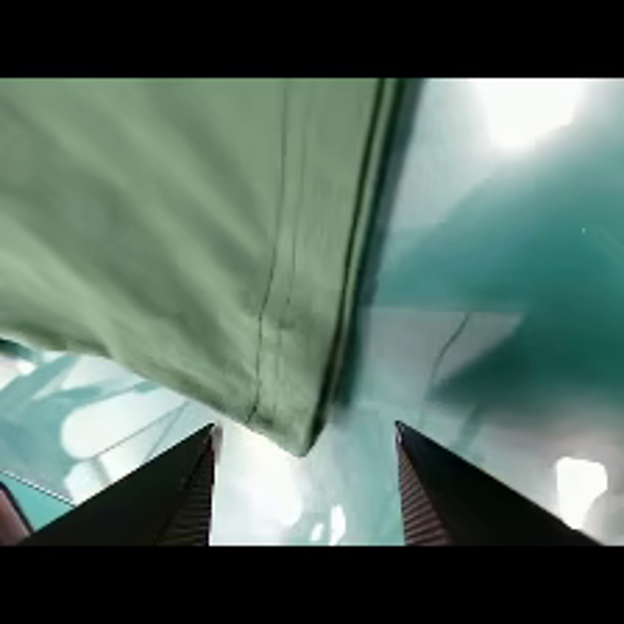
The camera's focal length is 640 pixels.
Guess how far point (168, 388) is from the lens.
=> 26.1 cm
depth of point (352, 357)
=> 19.6 cm
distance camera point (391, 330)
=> 18.1 cm
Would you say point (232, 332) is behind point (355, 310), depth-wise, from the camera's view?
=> yep
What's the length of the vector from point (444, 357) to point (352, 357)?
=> 3.1 cm
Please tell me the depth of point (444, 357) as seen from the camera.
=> 17.5 cm
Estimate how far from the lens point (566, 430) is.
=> 16.4 cm
